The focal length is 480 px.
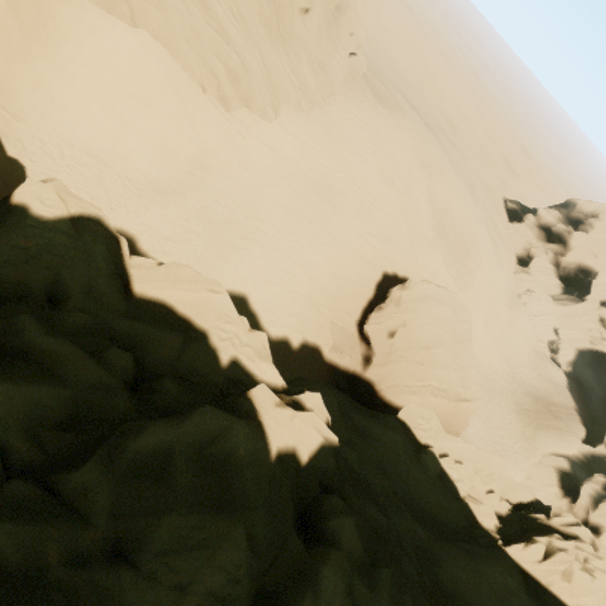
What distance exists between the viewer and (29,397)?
6.22m

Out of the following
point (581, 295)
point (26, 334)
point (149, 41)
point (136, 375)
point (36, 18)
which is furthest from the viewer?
point (581, 295)

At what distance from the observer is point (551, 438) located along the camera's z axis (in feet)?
143

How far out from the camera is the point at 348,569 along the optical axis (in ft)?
24.6

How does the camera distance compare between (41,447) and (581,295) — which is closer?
(41,447)

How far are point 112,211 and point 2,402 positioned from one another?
1769 centimetres

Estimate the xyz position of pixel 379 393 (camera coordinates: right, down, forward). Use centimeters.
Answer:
(444, 498, 2900)

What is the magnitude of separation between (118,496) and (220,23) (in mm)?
25754

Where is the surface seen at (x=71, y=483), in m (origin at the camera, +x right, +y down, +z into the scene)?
(-2.55, 1.93, 5.65)

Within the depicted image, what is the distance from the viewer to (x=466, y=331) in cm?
3262

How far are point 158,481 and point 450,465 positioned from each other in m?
15.4

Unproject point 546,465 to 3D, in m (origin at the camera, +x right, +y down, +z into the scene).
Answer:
(19.56, 12.63, 41.01)

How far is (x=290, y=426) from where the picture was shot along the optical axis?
7.84m

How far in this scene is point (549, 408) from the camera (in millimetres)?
47437

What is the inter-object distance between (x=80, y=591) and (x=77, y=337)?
3507 millimetres

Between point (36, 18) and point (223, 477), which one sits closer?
point (223, 477)

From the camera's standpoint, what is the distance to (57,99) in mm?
20622

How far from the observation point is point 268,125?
29.4 m

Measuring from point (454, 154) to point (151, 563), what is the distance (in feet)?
255

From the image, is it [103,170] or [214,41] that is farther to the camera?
[214,41]

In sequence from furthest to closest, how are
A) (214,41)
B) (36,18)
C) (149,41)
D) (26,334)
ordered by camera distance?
(214,41)
(149,41)
(36,18)
(26,334)

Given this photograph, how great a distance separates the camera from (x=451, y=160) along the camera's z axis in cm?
6103

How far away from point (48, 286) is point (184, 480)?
4.09 m
